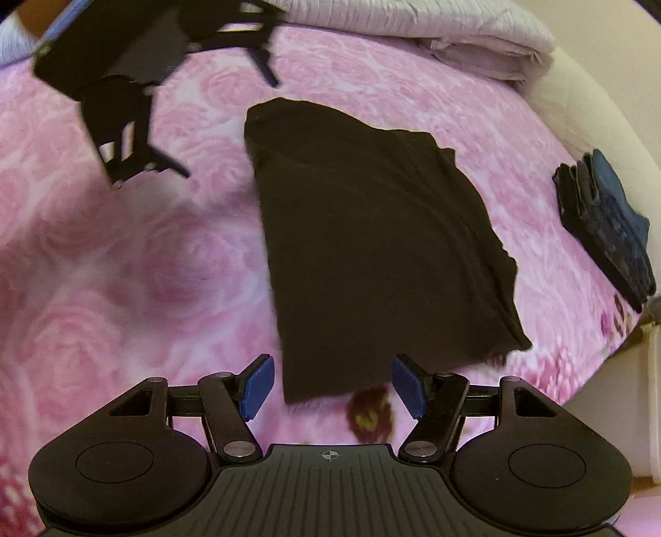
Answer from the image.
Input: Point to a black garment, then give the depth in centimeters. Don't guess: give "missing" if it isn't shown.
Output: column 372, row 248, 24cm
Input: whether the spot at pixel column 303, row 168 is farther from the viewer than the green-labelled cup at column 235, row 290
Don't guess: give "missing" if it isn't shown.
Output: missing
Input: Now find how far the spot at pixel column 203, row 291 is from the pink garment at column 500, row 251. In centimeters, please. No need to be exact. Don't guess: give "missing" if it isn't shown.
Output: missing
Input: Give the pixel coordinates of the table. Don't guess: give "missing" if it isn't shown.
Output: missing
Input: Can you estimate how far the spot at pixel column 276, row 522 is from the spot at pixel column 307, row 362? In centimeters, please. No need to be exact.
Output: About 15cm
